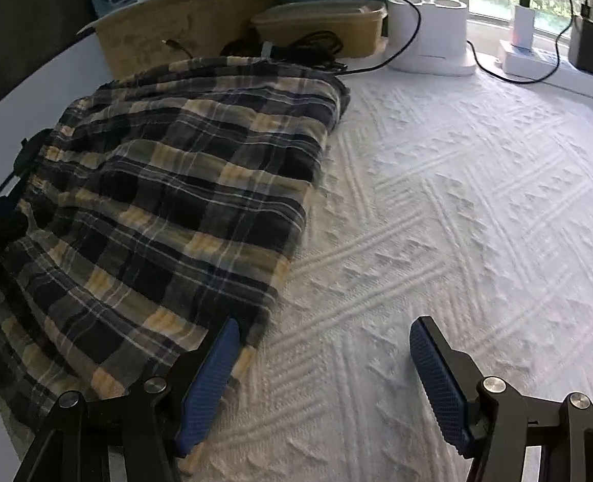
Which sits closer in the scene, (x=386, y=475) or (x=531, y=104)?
(x=386, y=475)

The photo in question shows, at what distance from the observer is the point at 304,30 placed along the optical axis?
290 mm

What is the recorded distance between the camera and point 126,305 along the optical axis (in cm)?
13.9

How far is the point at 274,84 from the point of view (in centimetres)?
19.9

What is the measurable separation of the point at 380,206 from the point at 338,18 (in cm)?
24.1

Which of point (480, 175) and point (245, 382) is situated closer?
point (245, 382)

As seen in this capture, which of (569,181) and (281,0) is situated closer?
(569,181)

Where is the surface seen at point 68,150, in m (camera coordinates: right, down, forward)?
(-0.193, -0.075, 0.206)

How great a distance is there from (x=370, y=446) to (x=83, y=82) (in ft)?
2.181

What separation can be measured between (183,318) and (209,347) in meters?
0.049

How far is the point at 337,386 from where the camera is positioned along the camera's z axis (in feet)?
0.389

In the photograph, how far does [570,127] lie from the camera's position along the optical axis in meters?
0.193

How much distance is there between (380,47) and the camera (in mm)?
308

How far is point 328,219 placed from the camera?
0.579 ft

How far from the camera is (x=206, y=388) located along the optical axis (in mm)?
83

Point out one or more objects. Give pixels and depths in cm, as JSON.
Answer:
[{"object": "white textured cover", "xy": [506, 224], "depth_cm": 14.8}]

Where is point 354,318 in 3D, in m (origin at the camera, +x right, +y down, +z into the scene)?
(0.026, 0.035, 0.137)

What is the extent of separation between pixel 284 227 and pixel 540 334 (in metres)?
0.136
